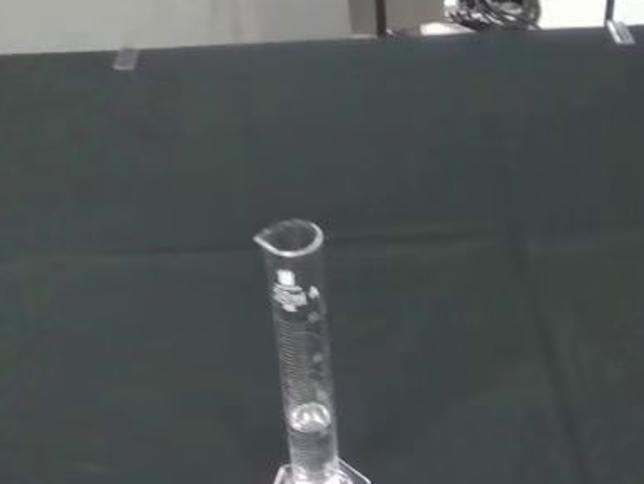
Q1. Distance of the spot at pixel (64,59) relative to the spot at pixel (189,195), in centimetres?
A1. About 28.4 centimetres.

Q2. Camera-to-spot at pixel (189,195) range, in centimetres?
A2. About 85.0 centimetres.

Q3. Depth to the spot at pixel (64,59), please. Answer in centimetres.
A3. About 104.7 centimetres.

Q4. Is it the spot at pixel (129,84) or the spot at pixel (392,330) that's farther from the camera?
A4. The spot at pixel (129,84).

Q5. Which has more distance from the camera: the spot at pixel (25,9) or the spot at pixel (342,375)?
A5. The spot at pixel (25,9).

Q6. What distance separates the spot at pixel (526,15) from the camera, in centimetres?
A6. About 251.0 centimetres.

